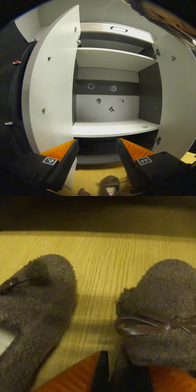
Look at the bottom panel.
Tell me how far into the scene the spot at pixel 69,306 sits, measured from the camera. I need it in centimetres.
19.6 centimetres
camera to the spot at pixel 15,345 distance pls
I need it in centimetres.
14.4 centimetres
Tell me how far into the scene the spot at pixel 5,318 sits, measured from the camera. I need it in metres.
0.136 metres
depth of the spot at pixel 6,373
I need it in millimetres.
130 millimetres
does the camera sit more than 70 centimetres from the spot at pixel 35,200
no
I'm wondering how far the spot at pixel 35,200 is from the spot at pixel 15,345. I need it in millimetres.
398 millimetres
